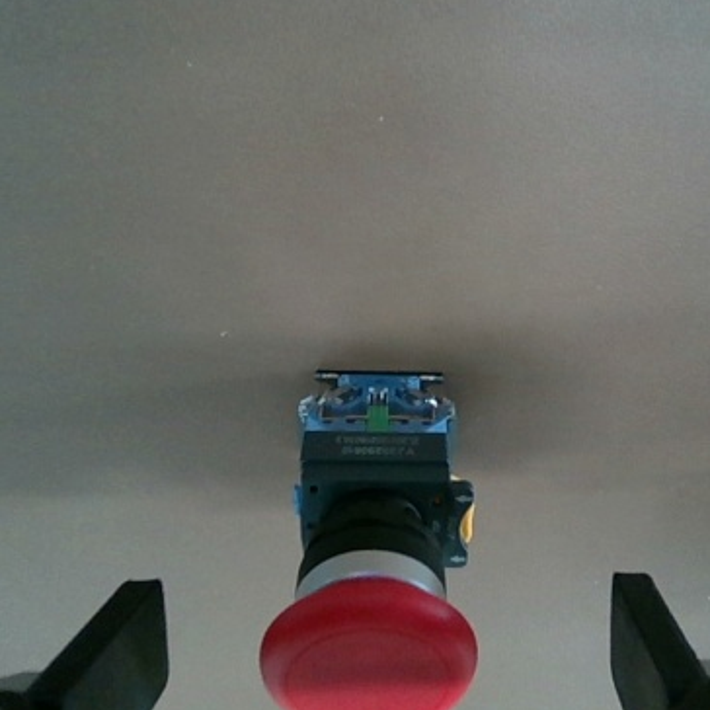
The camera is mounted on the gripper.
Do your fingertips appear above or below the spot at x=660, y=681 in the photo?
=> above
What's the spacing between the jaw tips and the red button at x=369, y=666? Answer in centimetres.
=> 3.3
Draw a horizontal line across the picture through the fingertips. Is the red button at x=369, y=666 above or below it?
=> below
